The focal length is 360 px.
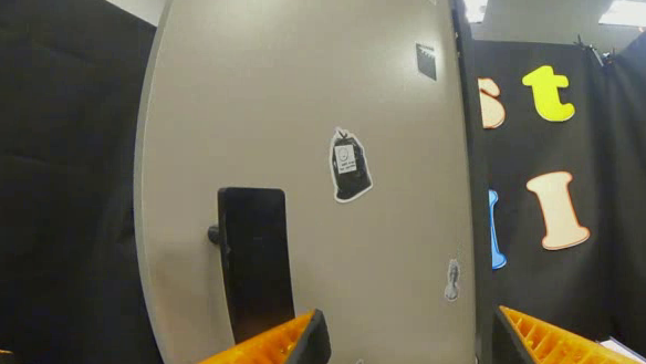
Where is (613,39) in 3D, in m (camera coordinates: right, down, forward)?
(2.462, -1.411, 2.033)

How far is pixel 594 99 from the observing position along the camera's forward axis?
928 millimetres

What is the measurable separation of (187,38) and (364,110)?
0.472 ft

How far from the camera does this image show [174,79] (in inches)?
6.20

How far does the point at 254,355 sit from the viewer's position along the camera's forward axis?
0.376ft

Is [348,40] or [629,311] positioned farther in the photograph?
[629,311]

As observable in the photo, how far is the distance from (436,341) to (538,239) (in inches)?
29.94

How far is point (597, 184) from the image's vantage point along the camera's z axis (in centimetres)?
84.0

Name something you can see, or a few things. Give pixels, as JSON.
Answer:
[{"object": "dark handle", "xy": [254, 263]}]

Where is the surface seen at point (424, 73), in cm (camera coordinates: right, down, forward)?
(9.9, -12.4, 32.6)

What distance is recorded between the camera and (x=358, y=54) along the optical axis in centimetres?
25.7

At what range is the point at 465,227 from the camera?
1.153 ft

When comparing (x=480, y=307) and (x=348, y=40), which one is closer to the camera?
(x=348, y=40)

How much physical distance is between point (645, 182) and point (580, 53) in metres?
0.670

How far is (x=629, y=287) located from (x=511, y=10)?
7.962 ft

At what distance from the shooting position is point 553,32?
221.3 centimetres

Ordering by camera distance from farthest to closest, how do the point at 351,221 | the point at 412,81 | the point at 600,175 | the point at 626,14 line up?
1. the point at 626,14
2. the point at 600,175
3. the point at 412,81
4. the point at 351,221

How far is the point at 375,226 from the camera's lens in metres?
0.253
